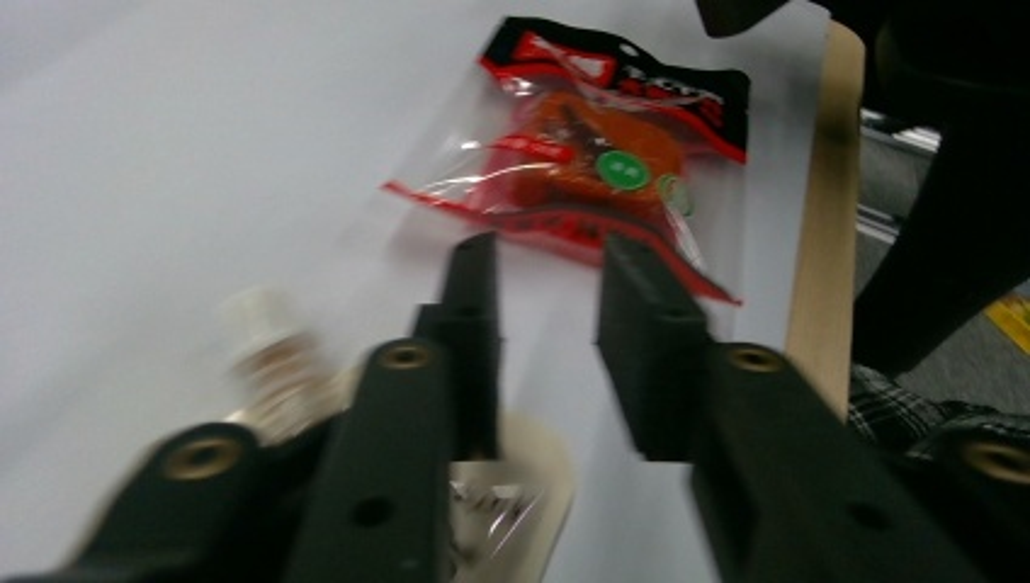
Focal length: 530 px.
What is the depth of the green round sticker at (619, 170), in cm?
17.3
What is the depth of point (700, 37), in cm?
27.6
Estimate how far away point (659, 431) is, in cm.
8.6
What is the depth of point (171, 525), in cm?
5.3
